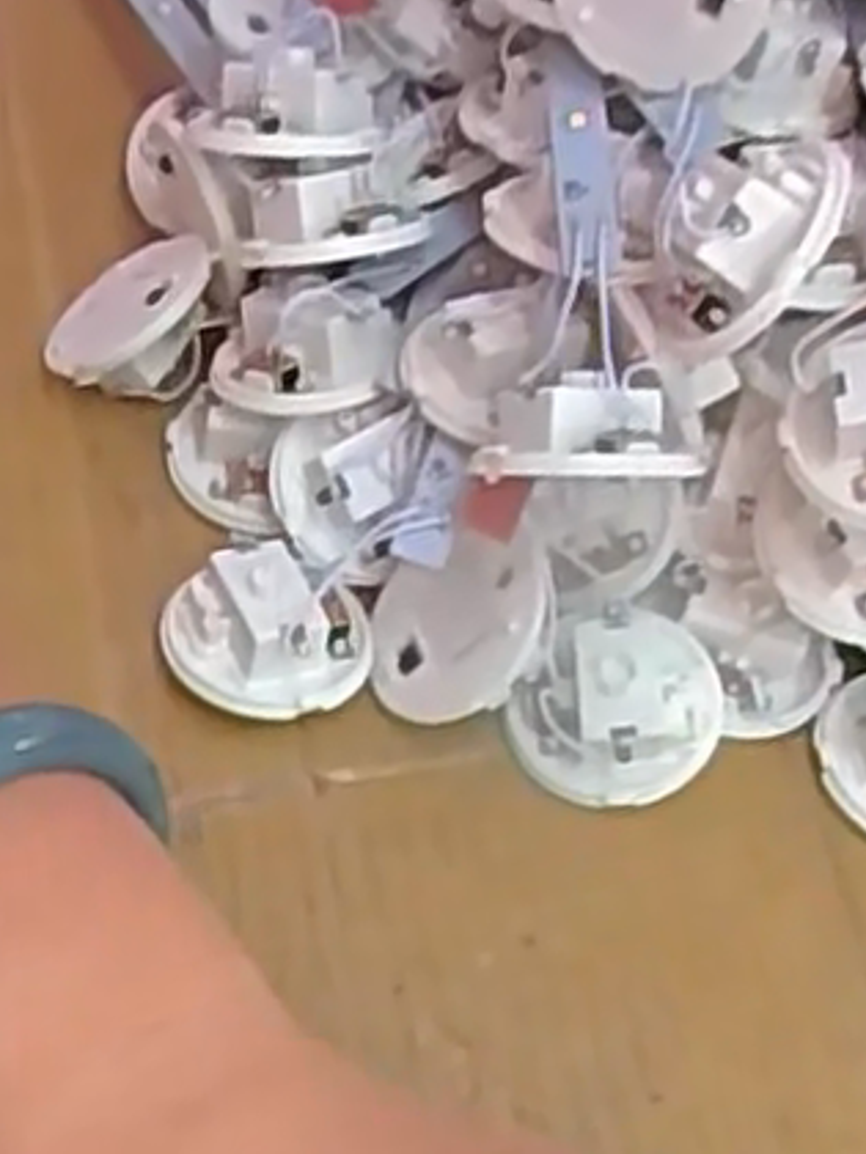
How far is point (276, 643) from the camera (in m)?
0.320
